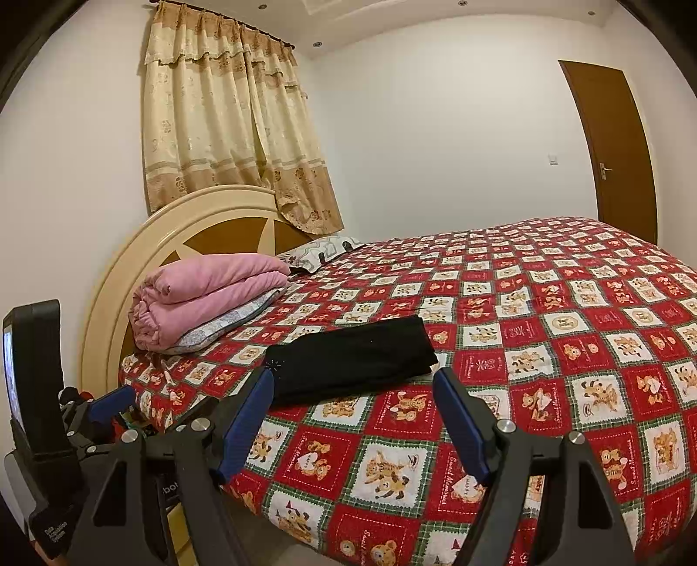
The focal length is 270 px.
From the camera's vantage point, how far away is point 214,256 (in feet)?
2.63

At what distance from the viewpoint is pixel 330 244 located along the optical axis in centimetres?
143.5

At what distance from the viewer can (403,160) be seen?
7.176 ft

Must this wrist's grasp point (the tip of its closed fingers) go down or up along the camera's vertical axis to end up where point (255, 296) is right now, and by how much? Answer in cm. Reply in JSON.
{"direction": "up", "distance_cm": 4.7}

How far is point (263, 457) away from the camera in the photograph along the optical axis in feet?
1.02

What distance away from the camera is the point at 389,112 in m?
2.05

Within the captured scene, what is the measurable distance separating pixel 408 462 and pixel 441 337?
264 mm

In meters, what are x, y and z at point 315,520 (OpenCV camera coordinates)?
(-0.039, 0.243, 0.217)

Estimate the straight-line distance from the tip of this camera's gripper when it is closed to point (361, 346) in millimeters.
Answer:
303

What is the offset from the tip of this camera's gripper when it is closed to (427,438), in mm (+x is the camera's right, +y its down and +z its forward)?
(88, 125, 144)

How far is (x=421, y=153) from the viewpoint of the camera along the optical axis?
6.899 ft

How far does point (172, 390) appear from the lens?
0.48 metres

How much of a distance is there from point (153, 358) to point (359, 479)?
2.565ft

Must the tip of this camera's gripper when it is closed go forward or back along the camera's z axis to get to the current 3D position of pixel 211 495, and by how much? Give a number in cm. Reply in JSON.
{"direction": "back", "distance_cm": 8.4}

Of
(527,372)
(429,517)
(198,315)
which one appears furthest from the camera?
(198,315)

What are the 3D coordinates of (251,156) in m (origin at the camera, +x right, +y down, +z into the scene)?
(-0.600, -0.860, 1.369)

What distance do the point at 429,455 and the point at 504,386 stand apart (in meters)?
0.14

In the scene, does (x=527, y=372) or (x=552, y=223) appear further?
(x=552, y=223)

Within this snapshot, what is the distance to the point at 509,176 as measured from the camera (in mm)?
1877

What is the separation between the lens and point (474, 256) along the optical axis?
0.89 meters

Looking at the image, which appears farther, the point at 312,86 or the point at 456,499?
the point at 312,86

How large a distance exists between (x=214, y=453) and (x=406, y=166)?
2.54 m

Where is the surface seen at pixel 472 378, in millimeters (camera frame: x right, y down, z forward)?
(174, 112, 344)

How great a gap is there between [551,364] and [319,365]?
36.1 centimetres

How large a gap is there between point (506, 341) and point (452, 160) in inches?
85.90

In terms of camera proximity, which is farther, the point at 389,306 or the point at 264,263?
the point at 264,263

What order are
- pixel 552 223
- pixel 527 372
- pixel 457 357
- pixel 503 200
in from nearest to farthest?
pixel 527 372 → pixel 457 357 → pixel 552 223 → pixel 503 200
